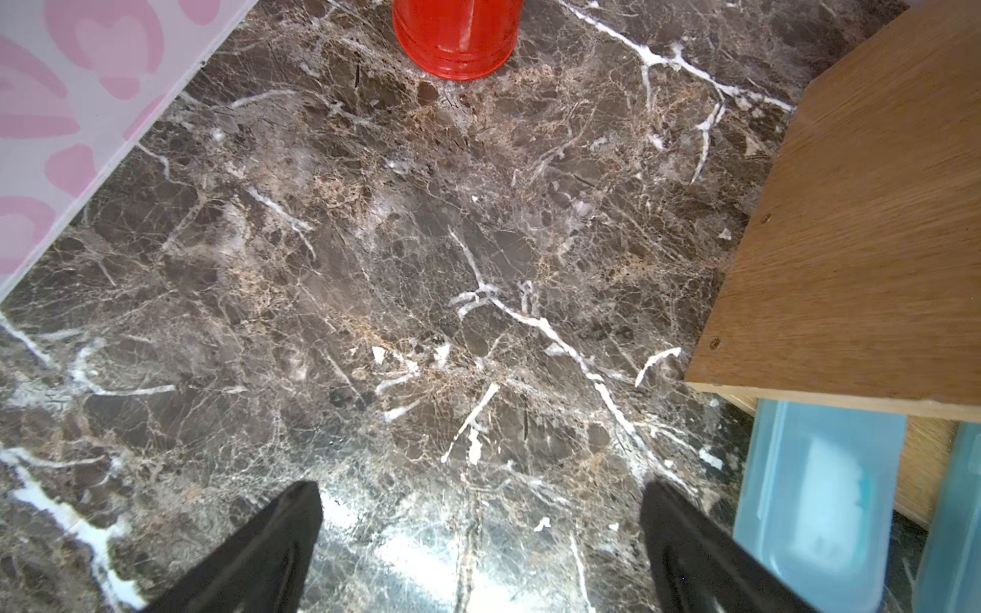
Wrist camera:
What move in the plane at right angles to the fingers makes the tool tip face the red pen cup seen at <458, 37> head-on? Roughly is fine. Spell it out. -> left one centimetre and up thirteen centimetres
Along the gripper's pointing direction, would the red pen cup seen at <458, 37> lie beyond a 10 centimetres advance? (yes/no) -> yes
